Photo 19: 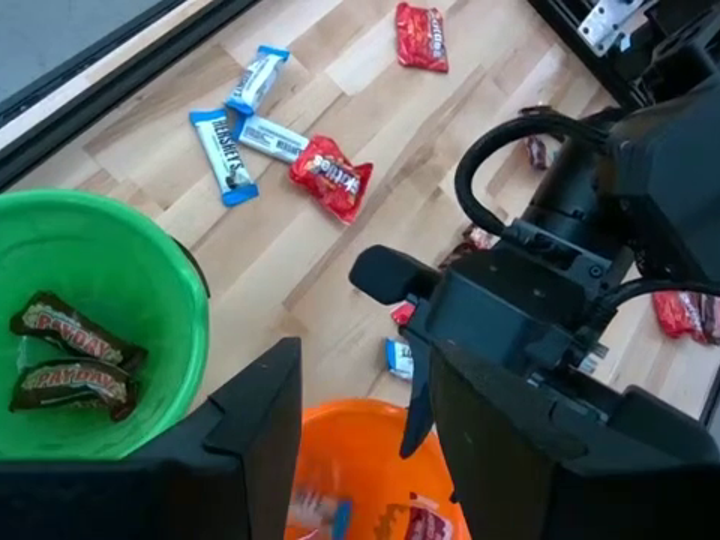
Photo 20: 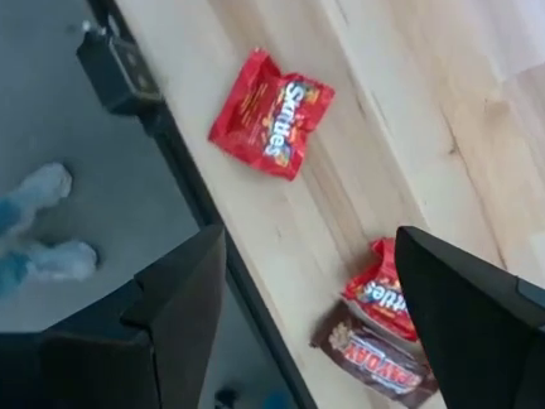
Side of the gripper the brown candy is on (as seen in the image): right
